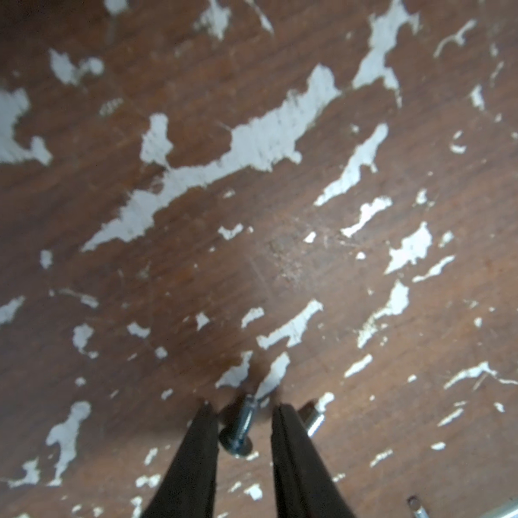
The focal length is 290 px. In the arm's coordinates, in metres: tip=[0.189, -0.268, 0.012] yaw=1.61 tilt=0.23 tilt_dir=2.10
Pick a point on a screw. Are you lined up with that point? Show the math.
Screw: pixel (235, 441)
Spot straight below the gripper: (241, 420)
Gap right in the picture ≈ -0.002 m
Gap up in the picture ≈ -0.005 m
Picture right, in the arm's axes = (cos(yaw), sin(yaw)) = (cos(1.61), sin(1.61)) = (-0.039, 0.999)
Picture up, in the arm's axes = (-sin(yaw), cos(yaw)) = (-0.999, -0.039)
Move = gap right · picture right + gap up · picture up = -0.002 · (-0.039, 0.999) + (-0.005) · (-0.999, -0.039) = (0.005, -0.002) m
New position = tip + move = (0.189, -0.268) + (0.005, -0.002) = (0.194, -0.270) m
Length of the move = √(0.005² + (-0.002)²) = 0.005 m
Lined up (within 0.02 m)? 0.005 < 0.02, so yes
